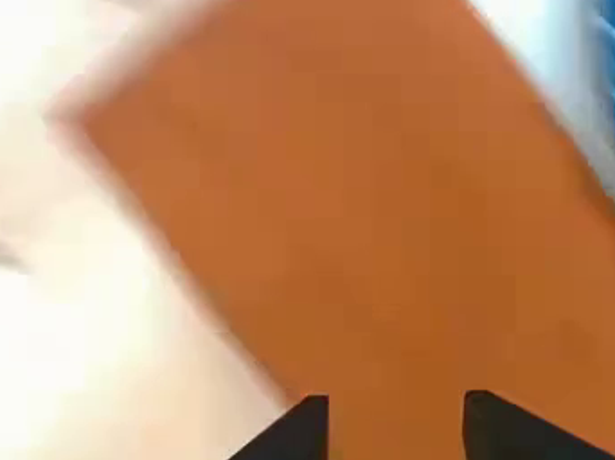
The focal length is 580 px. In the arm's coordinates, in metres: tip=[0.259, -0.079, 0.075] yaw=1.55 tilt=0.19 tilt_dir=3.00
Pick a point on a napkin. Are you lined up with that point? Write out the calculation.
Napkin: pixel (398, 257)
Where the gripper would land: (375, 337)
Gap right in the picture ≈ 0.007 m
Gap up in the picture ≈ 0.025 m
Picture right, in the arm's axes = (cos(yaw), sin(yaw)) = (cos(1.55), sin(1.55)) = (0.021, 1.000)
Picture up, in the arm's axes = (-sin(yaw), cos(yaw)) = (-1.000, 0.021)
Move = gap right × picture right + gap up × picture up = 0.007 × (0.021, 1.000) + 0.025 × (-1.000, 0.021) = (-0.025, 0.008) m
Goal = tip + move = (0.259, -0.079) + (-0.025, 0.008) = (0.234, -0.071) m
Length of the move = √((-0.025)² + 0.008²) = 0.026 m
Lined up (within 0.02 m)? 0.026 ≥ 0.02, so no
